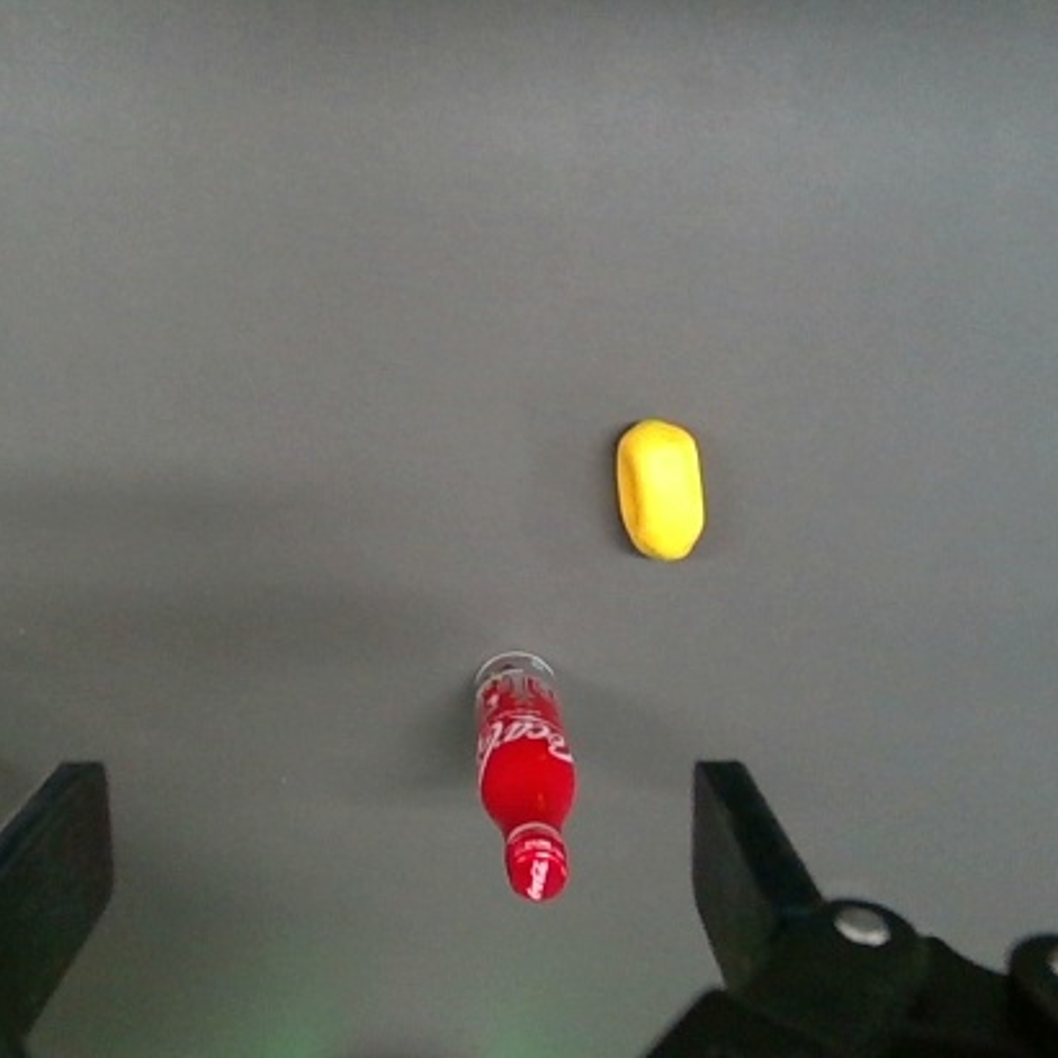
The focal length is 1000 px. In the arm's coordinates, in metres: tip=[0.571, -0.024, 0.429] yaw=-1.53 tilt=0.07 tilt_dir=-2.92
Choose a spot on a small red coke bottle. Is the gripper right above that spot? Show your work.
Small red coke bottle: at (523, 778)
Going straight down, the gripper lands at: (429, 382)
Gap right in the picture ~ 0.045 m
Gap up in the picture ~ -0.182 m
Picture right, in the arm's axes = (cos(yaw), sin(yaw)) = (cos(-1.53), sin(-1.53)) = (0.041, -0.999)
Picture up, in the arm's axes = (-sin(yaw), cos(yaw)) = (0.999, 0.041)
Move = gap right * picture right + gap up * picture up = 0.045 * (0.041, -0.999) + (-0.182) * (0.999, 0.041) = (-0.180, -0.052) m
Goal = tip + move = (0.571, -0.024) + (-0.180, -0.052) = (0.391, -0.076) m
Distance to move = sqrt((-0.180)**2 + (-0.052)**2) = 0.187 m
Lined up (within 0.02 m)? 0.187 >= 0.02, so no
